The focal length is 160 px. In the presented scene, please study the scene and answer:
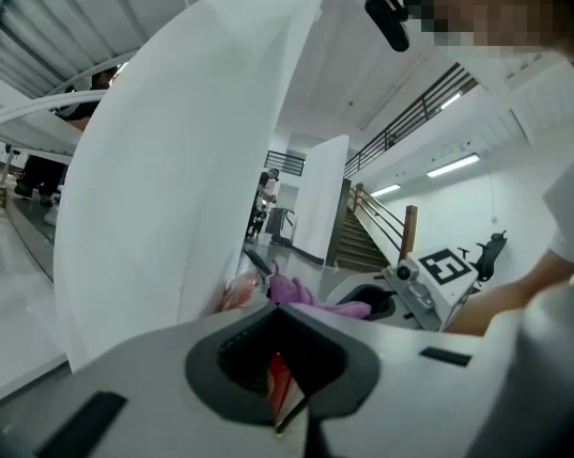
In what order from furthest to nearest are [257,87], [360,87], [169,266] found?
[360,87], [257,87], [169,266]

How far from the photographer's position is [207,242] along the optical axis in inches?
5.81

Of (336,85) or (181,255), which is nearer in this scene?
(181,255)

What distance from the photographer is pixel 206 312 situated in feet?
0.590

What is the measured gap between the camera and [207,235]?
14.3 centimetres

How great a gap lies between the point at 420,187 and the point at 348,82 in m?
3.947

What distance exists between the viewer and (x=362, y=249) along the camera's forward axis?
283.7 cm

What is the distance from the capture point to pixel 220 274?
0.716 feet

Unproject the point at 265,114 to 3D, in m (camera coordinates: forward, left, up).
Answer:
(0.239, 0.035, 0.197)

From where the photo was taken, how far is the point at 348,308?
154 mm

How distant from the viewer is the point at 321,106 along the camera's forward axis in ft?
16.616

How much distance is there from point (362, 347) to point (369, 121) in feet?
24.075

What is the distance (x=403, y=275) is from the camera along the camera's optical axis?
7.24 inches

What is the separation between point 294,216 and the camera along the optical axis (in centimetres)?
440.1

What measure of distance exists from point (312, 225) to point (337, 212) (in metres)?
0.722

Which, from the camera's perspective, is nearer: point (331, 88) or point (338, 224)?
point (338, 224)

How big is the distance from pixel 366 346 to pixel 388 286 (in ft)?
0.591

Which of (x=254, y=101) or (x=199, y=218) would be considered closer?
(x=199, y=218)

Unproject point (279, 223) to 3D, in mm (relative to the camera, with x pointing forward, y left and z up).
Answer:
(4277, 199, 142)

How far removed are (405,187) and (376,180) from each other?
0.813 metres

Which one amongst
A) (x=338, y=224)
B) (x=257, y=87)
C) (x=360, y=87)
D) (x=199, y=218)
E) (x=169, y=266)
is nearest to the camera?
(x=169, y=266)

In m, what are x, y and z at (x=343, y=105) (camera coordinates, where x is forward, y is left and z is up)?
(4.829, -2.120, 4.500)

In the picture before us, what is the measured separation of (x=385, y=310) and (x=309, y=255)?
8.316 ft
